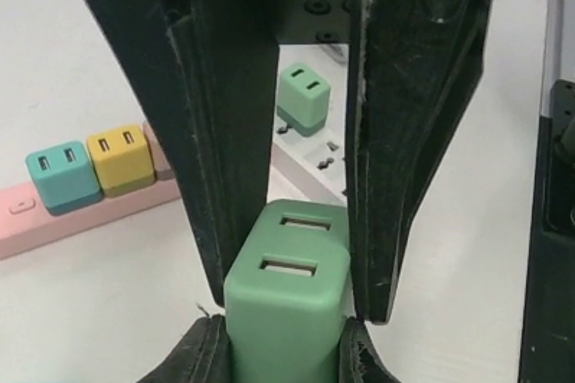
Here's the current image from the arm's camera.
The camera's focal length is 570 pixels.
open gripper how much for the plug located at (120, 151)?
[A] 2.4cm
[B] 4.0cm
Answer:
[B]
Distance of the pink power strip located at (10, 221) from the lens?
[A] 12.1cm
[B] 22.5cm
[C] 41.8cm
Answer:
[C]
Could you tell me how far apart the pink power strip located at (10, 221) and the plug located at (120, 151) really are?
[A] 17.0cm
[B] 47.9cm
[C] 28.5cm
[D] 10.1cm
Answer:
[D]
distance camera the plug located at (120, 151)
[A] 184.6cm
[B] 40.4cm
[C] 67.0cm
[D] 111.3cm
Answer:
[B]
